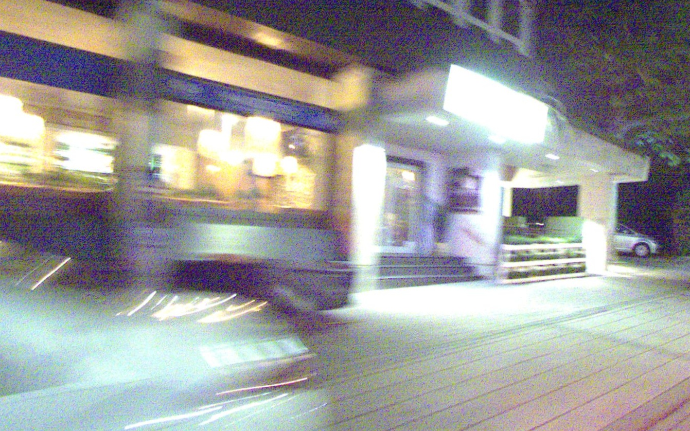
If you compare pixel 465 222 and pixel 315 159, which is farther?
pixel 465 222

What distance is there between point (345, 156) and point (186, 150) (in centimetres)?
851

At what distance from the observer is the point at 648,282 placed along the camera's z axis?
38.8ft

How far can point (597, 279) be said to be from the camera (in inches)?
465

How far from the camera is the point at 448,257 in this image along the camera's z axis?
11195mm

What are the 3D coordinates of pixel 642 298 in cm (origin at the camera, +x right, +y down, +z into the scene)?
(553, 148, 946)

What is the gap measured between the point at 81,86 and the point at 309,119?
11.8 feet

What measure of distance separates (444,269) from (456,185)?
7.51 feet

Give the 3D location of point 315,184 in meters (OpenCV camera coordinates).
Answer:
(-0.58, -0.58, 9.93)

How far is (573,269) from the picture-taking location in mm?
12337

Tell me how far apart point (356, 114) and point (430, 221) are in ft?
13.1

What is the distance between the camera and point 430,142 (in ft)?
37.8

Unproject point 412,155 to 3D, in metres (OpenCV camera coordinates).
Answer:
(1.54, -1.31, 11.60)

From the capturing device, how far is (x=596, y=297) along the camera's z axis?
9.28 metres

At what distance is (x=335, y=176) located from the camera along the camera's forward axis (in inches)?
371

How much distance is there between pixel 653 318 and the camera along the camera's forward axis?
25.3 ft

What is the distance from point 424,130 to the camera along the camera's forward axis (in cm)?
1010

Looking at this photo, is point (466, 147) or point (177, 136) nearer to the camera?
point (466, 147)

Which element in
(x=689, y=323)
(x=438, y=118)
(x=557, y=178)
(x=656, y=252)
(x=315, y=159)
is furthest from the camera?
(x=656, y=252)

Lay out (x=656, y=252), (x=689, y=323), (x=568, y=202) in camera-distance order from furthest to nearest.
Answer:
(x=568, y=202), (x=656, y=252), (x=689, y=323)

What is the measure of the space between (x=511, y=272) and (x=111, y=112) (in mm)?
8059

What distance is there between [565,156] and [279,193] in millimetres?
9585
